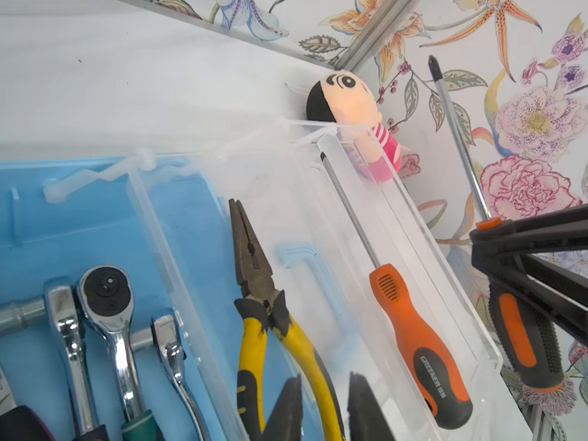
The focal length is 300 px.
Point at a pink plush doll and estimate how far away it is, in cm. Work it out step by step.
Position in the image: (341, 101)
Endpoints: (317, 83), (401, 158)
Size in the image = √((401 - 317)² + (158 - 83)²) = 113 px
Physical size ≈ 16.2 cm
Distance = focal length × physical size / size in the image = 300 × 16.2 / 113 = 43.0 cm
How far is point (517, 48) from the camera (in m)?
0.493
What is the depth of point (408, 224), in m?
0.531
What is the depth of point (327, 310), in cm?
33.1
